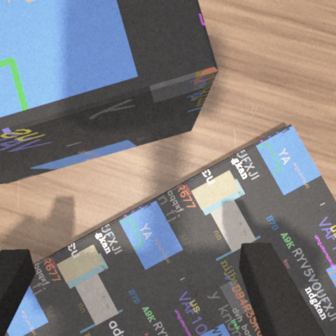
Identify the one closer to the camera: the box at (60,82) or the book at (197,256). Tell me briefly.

Going with the box.

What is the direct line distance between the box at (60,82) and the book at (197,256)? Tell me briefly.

Approximately 107 millimeters.

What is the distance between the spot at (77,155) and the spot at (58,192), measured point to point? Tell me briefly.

My estimate is 39 millimeters.

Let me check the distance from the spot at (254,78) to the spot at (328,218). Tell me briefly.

They're about 76 millimeters apart.

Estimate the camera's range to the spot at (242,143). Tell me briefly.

About 156 millimeters from the camera.

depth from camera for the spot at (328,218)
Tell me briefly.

143 millimeters, roughly.

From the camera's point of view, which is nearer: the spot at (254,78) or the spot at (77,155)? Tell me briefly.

Should be the spot at (77,155).

